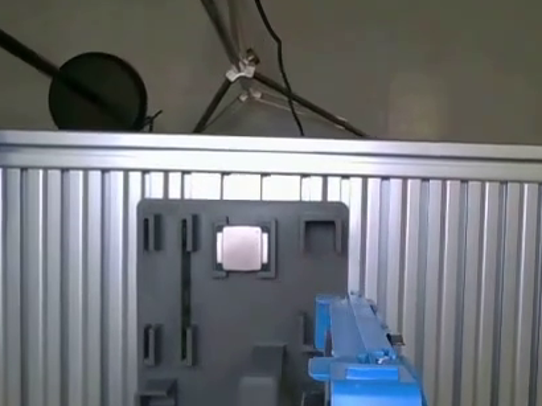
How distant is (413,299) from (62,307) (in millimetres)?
348

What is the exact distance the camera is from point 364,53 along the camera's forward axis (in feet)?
4.511

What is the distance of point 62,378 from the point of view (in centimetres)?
51.8

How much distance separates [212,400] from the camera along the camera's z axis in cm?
50.5

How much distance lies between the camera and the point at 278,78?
4.513 ft

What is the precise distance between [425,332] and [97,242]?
0.338 m

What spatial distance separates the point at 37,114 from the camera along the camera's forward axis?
138.2 centimetres

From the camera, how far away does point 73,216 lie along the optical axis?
53.2 centimetres

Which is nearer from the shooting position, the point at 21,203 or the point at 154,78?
the point at 21,203

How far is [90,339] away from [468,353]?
378mm

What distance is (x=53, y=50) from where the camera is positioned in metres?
1.390

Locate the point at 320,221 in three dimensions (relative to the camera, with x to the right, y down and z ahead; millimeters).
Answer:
(48, 18, 506)

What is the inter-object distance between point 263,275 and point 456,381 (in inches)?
8.79

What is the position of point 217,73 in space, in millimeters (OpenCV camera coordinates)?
(-132, -324, 1365)

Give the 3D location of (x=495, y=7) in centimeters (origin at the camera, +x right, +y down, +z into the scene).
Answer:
(59.1, -51.6, 137.9)

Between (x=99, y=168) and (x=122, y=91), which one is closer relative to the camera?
(x=99, y=168)

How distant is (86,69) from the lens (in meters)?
1.316

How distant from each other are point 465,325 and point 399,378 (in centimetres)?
43.4

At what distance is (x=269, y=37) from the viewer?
139.3 cm

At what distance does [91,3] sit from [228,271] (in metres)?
1.128
